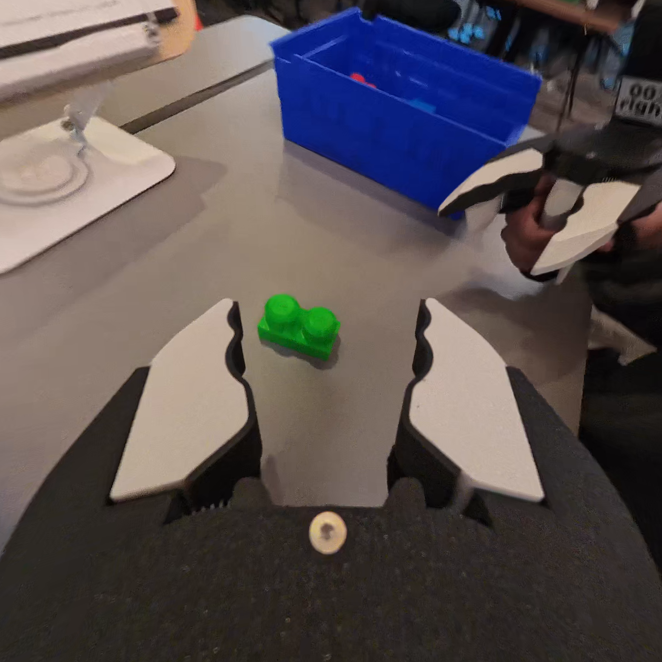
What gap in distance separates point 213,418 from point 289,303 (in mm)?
171

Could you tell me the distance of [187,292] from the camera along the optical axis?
27.6 centimetres

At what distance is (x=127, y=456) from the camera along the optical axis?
65 millimetres

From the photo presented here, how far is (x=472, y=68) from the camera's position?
1.326 feet

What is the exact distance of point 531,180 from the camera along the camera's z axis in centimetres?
23.3

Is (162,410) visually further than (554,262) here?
No

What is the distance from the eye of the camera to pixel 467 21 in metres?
2.854

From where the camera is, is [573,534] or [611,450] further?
[611,450]

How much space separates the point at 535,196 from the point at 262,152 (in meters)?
0.323

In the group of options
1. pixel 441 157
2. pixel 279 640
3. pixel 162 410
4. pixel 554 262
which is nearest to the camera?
pixel 279 640

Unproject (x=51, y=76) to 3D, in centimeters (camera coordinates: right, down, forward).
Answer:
(-18.6, -17.0, 19.7)

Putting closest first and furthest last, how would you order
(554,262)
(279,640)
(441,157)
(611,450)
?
(279,640) → (554,262) → (611,450) → (441,157)

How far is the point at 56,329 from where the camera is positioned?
24.3 cm

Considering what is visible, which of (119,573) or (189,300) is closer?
(119,573)

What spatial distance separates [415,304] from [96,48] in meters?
0.319

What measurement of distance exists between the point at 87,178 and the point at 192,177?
10.5 centimetres

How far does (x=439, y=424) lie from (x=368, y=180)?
1.283 ft

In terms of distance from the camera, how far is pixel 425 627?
0.135 feet

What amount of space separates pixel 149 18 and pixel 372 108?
0.209m

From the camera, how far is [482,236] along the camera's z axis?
0.370m

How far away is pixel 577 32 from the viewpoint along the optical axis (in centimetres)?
119.3

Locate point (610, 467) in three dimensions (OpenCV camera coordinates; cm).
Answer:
(22.6, 10.9, 24.8)

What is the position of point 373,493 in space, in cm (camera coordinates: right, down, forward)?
(2.9, 11.3, 21.6)
